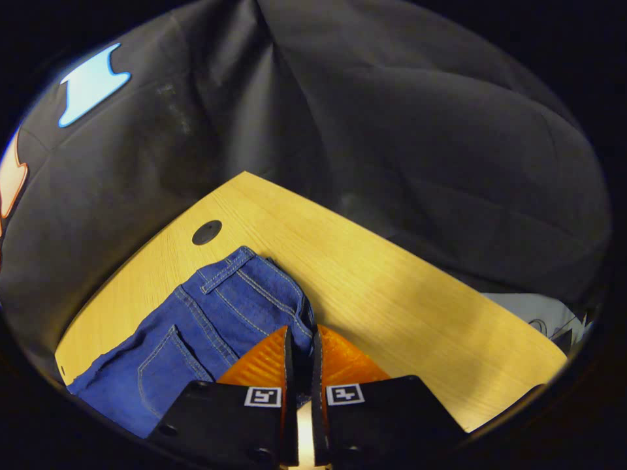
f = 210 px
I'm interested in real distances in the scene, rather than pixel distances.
The direct distance between the spot at column 256, row 113 and the spot at column 442, row 126 works out to 420 mm.
The direct distance between the spot at column 344, row 134 and the spot at column 381, row 167 works out to 142 mm.
In this image, the depth of the spot at column 213, row 181 is roughly 406 mm.
Comparing how far the spot at column 292, row 130 and the spot at column 442, row 126 are from the camera, the nearer is the spot at column 442, row 126.
The spot at column 213, row 181 and the spot at column 152, row 271 sit about 252 mm from each other.
The distance between the camera and the spot at column 152, row 271 comes out to 273 mm.
Comparing the spot at column 381, row 167 and the spot at column 256, row 113, the smaller distance from the camera belongs to the spot at column 256, row 113.
